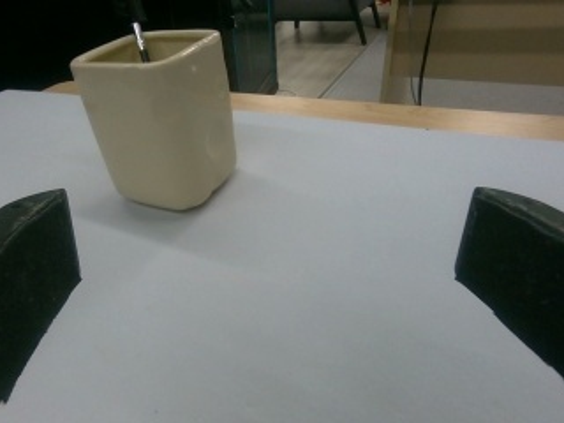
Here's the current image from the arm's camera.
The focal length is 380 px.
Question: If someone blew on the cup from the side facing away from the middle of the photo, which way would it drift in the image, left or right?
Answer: Right

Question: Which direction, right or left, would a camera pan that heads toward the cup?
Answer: Left

